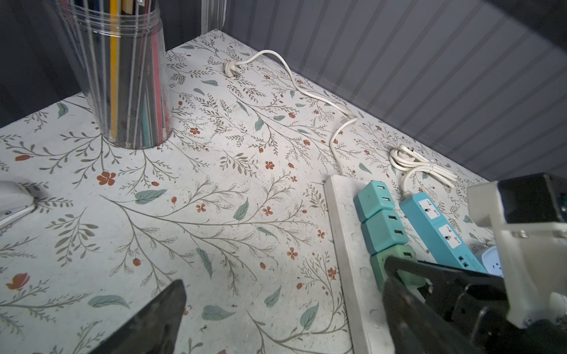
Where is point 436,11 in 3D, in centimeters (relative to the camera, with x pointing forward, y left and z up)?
(42.2, -32.5, 32.9)

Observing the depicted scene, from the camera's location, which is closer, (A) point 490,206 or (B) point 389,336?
(A) point 490,206

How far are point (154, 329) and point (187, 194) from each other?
0.197 metres

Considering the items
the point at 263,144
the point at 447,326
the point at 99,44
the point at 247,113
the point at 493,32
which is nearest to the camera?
the point at 447,326

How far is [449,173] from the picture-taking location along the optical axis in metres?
0.463

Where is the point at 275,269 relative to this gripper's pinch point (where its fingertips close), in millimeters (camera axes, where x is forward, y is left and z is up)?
(146, 10, -53)

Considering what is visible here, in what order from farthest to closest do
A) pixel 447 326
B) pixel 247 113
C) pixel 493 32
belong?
1. pixel 493 32
2. pixel 247 113
3. pixel 447 326

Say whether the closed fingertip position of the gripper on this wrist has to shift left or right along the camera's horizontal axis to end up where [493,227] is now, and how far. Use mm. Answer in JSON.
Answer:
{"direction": "right", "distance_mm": 153}

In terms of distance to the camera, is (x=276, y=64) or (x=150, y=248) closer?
(x=150, y=248)

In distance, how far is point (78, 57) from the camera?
182 millimetres

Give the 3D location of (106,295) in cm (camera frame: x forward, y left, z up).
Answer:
(17.8, 15.9, -10.0)

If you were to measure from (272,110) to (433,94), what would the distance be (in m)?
0.435

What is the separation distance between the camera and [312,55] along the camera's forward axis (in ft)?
1.804

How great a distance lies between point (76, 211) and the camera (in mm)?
205

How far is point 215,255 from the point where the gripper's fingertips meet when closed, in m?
0.157

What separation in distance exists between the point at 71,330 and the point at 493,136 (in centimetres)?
86.1

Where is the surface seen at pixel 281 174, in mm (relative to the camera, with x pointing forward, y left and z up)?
(327, 4, 4)

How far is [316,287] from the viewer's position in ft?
0.802

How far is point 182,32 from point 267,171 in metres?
0.423

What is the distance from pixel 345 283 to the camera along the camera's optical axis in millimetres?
245

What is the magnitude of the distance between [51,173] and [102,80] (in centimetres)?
11.5

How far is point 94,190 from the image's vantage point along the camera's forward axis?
221 millimetres

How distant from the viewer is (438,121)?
55.9 centimetres

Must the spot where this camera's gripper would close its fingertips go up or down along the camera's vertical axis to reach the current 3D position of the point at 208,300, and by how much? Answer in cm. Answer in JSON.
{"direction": "down", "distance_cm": 6.6}

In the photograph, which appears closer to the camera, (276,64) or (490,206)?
(490,206)

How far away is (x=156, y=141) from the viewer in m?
0.273

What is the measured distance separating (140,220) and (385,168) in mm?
444
